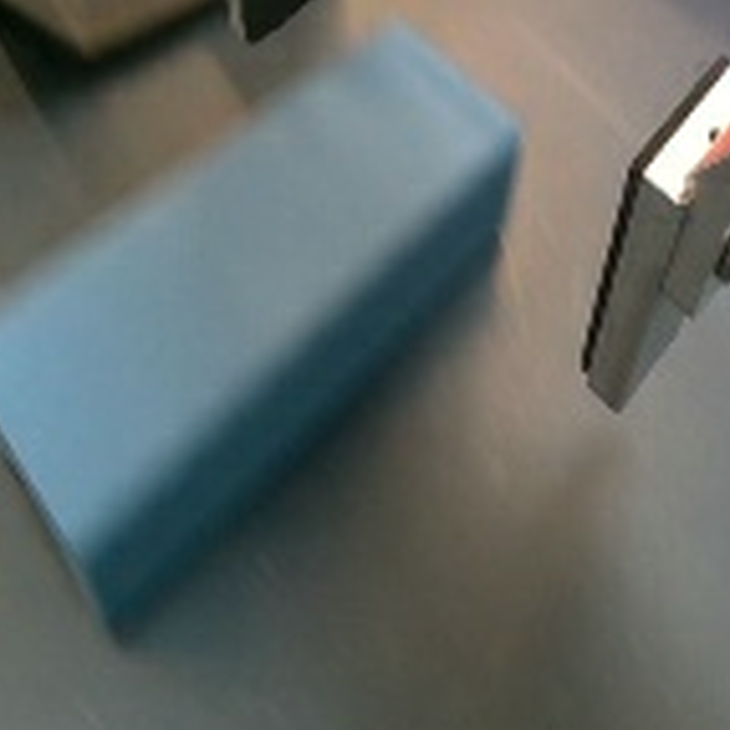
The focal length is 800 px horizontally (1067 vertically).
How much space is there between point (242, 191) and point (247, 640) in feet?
0.192

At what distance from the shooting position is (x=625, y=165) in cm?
18.5

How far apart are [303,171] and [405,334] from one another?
0.105ft

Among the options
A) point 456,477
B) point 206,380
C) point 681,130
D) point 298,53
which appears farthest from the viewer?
point 298,53

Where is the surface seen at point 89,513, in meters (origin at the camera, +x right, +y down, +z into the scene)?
(-0.039, 0.016, 0.115)

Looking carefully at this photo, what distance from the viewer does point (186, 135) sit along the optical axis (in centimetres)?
18.3

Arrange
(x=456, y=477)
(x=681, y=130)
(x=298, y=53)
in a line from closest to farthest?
(x=681, y=130) < (x=456, y=477) < (x=298, y=53)

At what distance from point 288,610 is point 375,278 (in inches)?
1.74

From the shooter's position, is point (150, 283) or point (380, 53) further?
point (380, 53)

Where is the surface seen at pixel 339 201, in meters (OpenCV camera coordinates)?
(-0.005, -0.022, 0.144)

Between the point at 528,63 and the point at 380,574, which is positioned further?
the point at 528,63

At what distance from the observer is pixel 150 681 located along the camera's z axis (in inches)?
5.03

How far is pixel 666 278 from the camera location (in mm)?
104

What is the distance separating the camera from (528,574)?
13.8cm

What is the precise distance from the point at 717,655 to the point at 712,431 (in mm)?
34

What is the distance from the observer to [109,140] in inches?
7.14

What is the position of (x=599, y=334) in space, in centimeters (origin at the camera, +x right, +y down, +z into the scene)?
(3.6, -0.4, 11.9)

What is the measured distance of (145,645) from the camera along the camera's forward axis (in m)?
0.130

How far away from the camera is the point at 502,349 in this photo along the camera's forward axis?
0.159m

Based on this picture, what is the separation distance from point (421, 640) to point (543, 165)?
0.301 feet

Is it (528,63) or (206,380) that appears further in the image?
(528,63)

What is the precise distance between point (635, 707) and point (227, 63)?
0.141m

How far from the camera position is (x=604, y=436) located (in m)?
0.151
